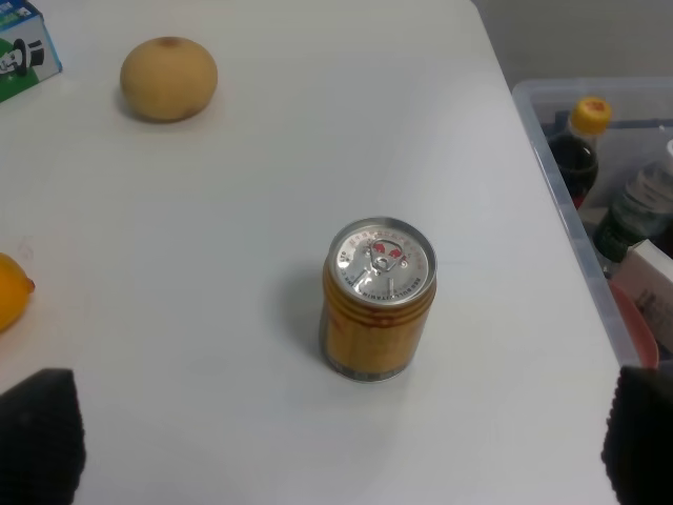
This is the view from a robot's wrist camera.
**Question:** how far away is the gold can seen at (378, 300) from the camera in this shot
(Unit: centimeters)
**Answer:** 33.5 centimeters

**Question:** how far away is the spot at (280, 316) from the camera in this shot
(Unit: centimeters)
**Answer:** 42.7 centimeters

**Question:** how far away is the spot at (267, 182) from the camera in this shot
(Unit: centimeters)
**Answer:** 50.0 centimeters

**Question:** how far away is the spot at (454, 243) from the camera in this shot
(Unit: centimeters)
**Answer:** 47.0 centimeters

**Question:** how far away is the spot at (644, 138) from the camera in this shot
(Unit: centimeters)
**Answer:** 64.6 centimeters

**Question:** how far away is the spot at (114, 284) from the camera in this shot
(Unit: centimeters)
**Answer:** 43.6 centimeters

